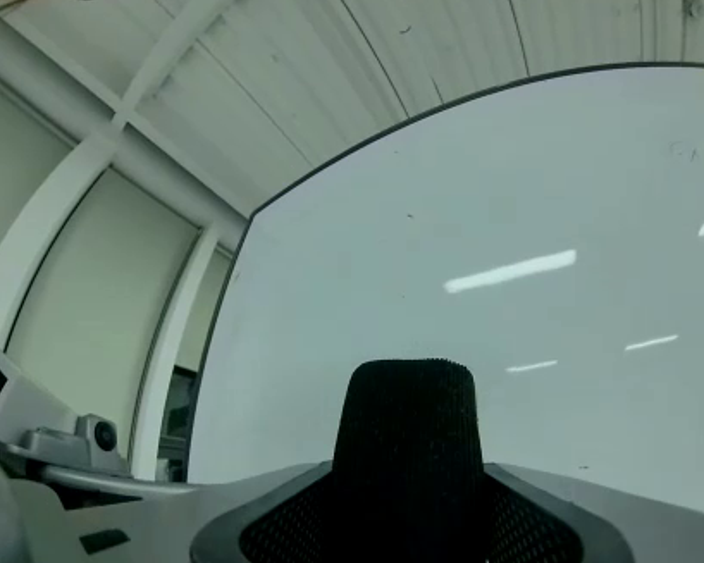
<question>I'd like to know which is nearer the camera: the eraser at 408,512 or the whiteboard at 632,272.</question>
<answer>The eraser.</answer>
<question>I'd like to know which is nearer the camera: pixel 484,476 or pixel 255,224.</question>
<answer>Pixel 484,476.</answer>
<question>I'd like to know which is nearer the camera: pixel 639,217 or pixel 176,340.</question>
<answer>Pixel 639,217.</answer>
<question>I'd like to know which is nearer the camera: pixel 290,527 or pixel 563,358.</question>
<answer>Pixel 290,527.</answer>
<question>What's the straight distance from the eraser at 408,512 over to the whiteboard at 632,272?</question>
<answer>22.6 centimeters.</answer>
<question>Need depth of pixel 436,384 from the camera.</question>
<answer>9.0 centimeters.</answer>
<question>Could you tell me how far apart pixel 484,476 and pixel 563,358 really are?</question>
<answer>12.3 centimeters.</answer>
